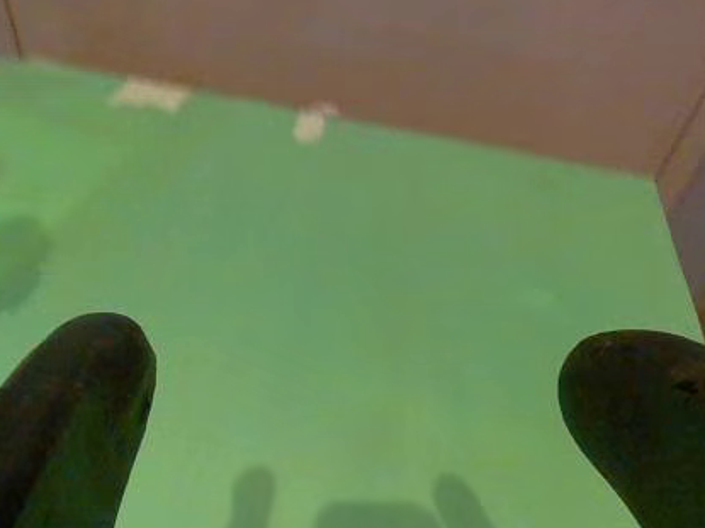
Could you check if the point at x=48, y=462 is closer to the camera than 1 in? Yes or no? No
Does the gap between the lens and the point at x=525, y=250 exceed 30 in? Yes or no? No
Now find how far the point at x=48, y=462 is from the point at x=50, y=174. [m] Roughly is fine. Measured in 3D, the distance from the point at x=50, y=174 to the point at x=48, y=462 is 0.38 m.
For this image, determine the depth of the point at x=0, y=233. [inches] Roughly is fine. The camera is separated from the point at x=0, y=233 by 14 in.
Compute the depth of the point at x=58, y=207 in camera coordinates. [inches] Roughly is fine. In camera coordinates, the point at x=58, y=207 has a depth of 15 in.
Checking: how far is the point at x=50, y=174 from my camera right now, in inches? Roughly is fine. In this image, the depth of the point at x=50, y=174 is roughly 16 in.
